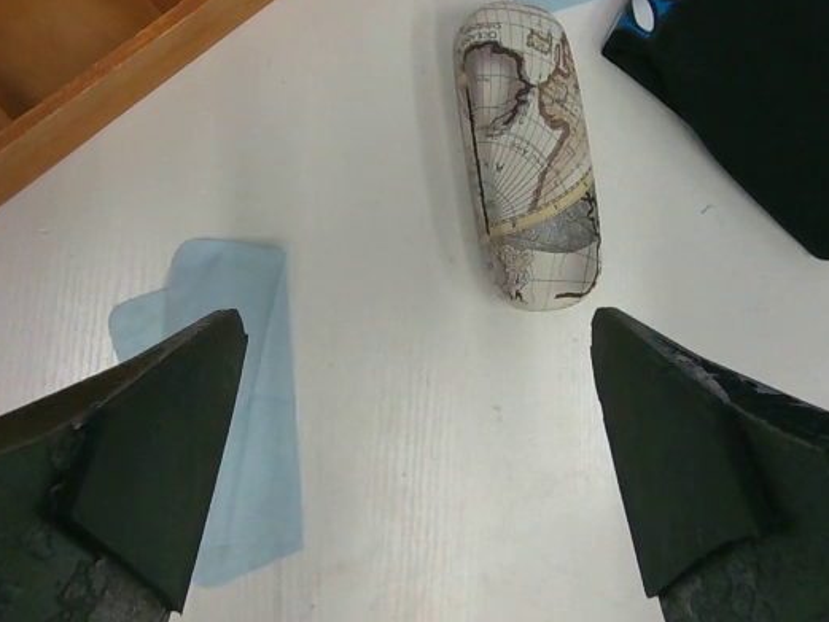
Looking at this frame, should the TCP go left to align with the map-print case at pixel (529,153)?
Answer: No
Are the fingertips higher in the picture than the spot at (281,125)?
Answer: No.
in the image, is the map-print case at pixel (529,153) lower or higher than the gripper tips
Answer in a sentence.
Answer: In the image, the map-print case at pixel (529,153) appears higher than the gripper tips.
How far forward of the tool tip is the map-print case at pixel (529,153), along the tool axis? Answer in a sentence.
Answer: The approach-axis offset between the TCP and the map-print case at pixel (529,153) is 14.1 centimeters.
